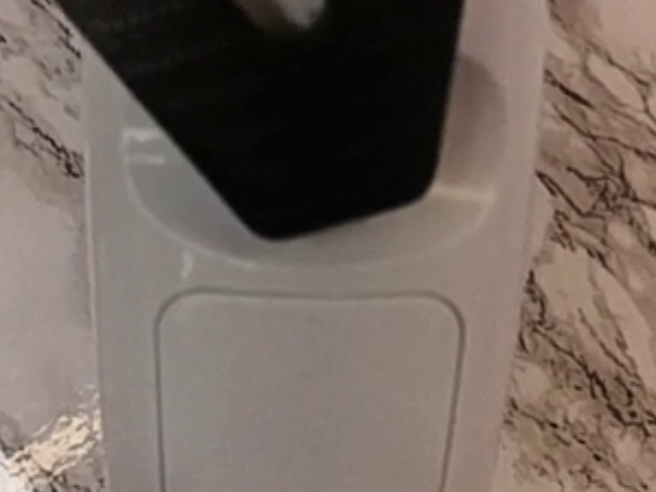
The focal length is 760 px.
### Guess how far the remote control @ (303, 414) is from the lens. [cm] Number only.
6.7

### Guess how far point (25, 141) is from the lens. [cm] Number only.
19.8

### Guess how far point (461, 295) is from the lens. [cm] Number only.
6.6

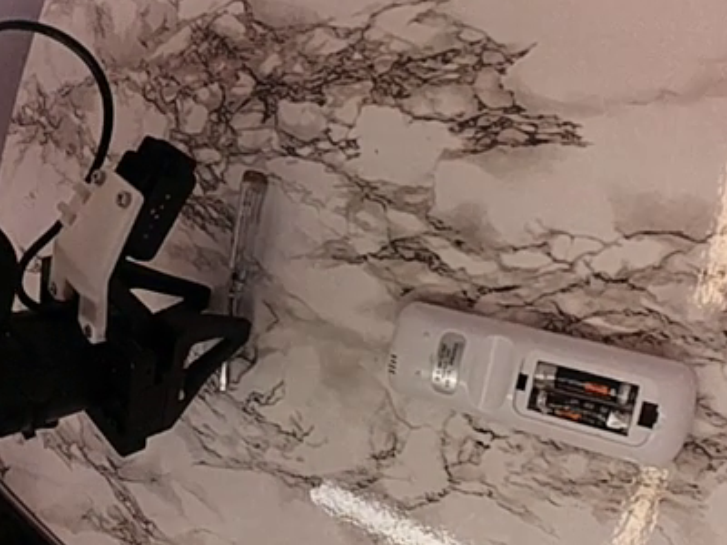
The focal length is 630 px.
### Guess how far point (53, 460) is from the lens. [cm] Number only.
47.5

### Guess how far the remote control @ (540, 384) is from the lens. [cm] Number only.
25.7

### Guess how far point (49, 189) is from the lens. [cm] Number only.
50.2

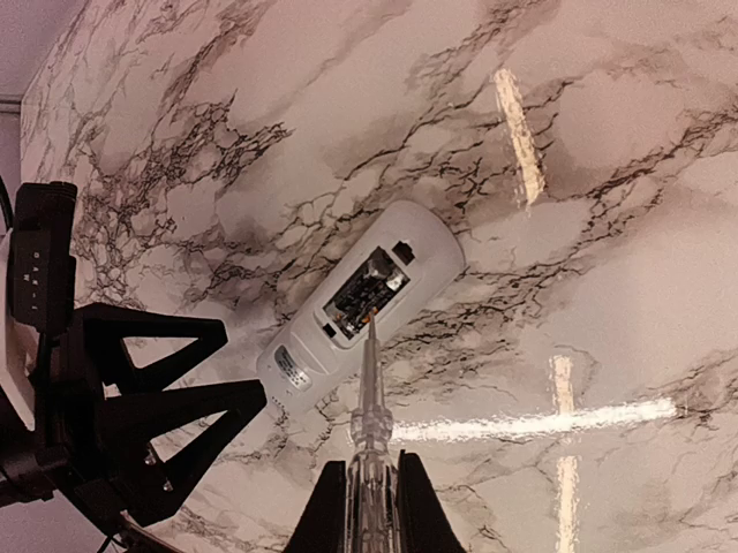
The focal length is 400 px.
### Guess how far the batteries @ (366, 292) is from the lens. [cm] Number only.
18.5

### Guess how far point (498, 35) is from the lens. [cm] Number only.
15.8

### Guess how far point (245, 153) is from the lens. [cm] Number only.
23.5

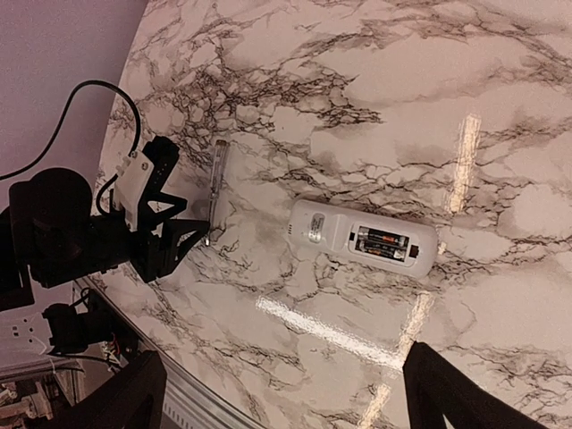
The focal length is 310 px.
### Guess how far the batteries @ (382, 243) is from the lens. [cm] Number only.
25.2

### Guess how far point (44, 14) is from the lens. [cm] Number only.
41.5

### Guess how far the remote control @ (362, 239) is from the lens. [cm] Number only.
26.2

